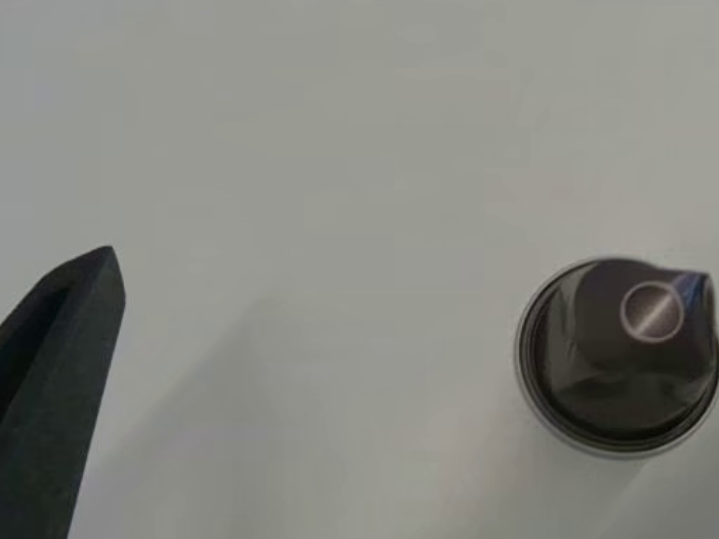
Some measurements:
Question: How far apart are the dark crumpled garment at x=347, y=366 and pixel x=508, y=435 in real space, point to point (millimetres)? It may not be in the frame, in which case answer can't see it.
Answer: can't see it

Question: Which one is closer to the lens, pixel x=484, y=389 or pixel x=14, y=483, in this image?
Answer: pixel x=14, y=483

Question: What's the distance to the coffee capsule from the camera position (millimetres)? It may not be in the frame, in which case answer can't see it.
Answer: about 139 mm

